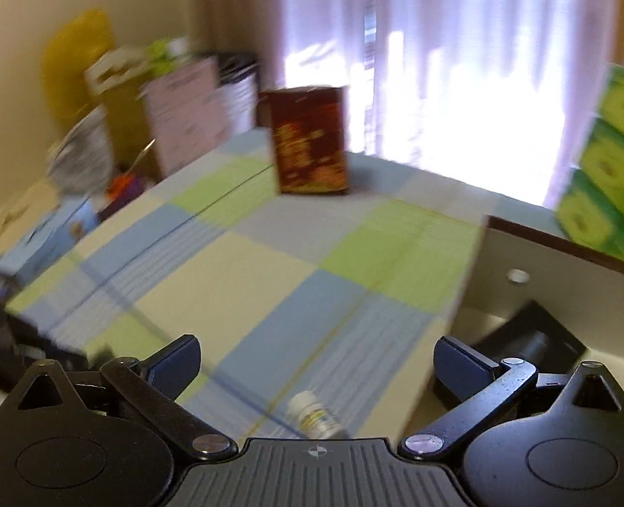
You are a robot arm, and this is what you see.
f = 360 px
[INFO] measured depth of the small white pill bottle at (317, 416): 26.1 cm
[INFO] the surface at (486, 255) depth estimate: 30.7 cm
[INFO] z offset the surface at (408, 17) from the surface at (194, 409): 80.7 cm
